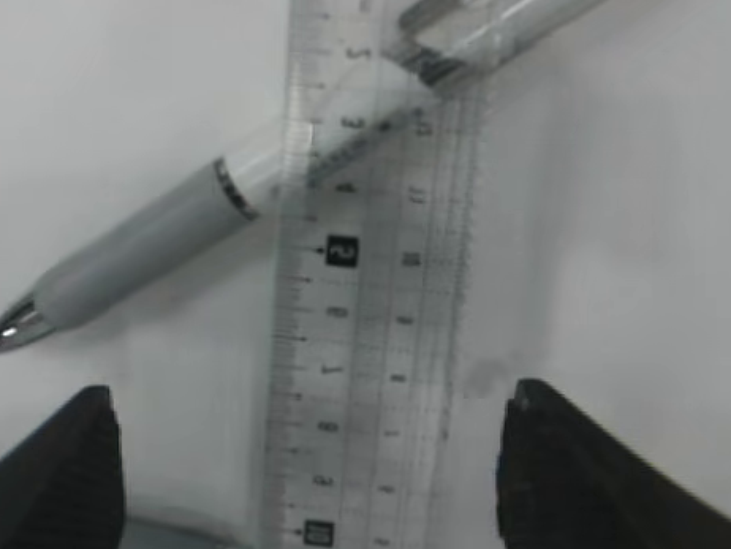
- For this image, determine the depth of the spot at pixel (x=209, y=402).
- About 142 millimetres
- What's the as-the-crow-flies distance from the spot at pixel (x=239, y=217) to the grey pen @ (x=155, y=249)?
- About 15 millimetres
- Looking at this photo, what's the depth of the grey pen @ (x=155, y=249)?
- About 124 millimetres
- Work out how far the spot at pixel (x=209, y=402) is from the spot at pixel (x=524, y=483).
- About 60 millimetres
